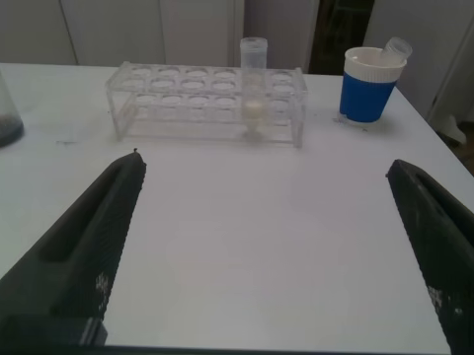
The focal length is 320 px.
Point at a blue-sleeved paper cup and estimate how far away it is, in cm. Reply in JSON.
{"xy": [370, 79], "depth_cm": 40.5}
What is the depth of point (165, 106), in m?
0.384
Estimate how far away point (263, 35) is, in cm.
121.6
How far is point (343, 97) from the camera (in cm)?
45.3
